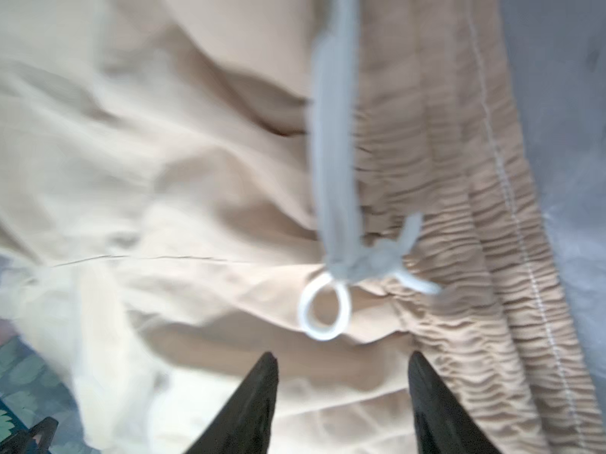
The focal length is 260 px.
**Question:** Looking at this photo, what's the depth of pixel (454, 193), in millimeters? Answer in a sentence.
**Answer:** The camera is separated from pixel (454, 193) by 92 mm.

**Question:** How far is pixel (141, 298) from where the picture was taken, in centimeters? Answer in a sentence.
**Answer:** The camera is separated from pixel (141, 298) by 19.0 cm.

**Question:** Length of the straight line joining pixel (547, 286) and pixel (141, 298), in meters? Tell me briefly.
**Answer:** Straight-line distance, pixel (547, 286) to pixel (141, 298): 0.230 m.

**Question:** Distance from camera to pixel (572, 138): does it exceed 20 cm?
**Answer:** Nope.

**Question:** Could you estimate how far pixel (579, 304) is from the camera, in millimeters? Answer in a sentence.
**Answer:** Pixel (579, 304) lies at roughly 92 mm from the camera.

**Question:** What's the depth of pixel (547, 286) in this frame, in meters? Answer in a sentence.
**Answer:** The z-distance from the camera to pixel (547, 286) is 0.092 m.

